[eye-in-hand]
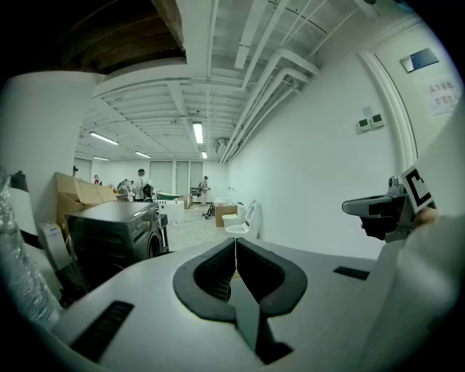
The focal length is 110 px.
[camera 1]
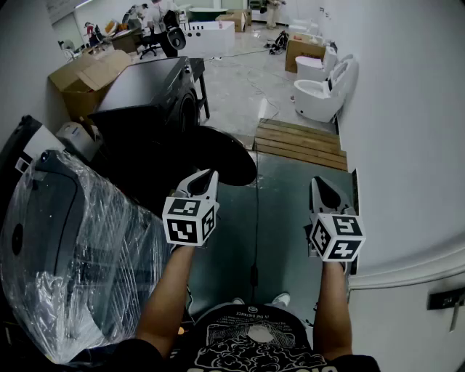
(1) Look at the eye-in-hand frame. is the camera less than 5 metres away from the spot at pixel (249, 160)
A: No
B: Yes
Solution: B
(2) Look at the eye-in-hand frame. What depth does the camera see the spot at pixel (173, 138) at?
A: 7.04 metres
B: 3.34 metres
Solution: B
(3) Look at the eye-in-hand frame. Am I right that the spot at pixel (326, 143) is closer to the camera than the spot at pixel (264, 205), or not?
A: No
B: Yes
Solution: B
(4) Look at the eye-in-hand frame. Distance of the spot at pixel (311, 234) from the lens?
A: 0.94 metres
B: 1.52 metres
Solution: A
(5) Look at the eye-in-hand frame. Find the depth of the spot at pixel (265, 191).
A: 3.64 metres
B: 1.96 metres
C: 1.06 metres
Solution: B
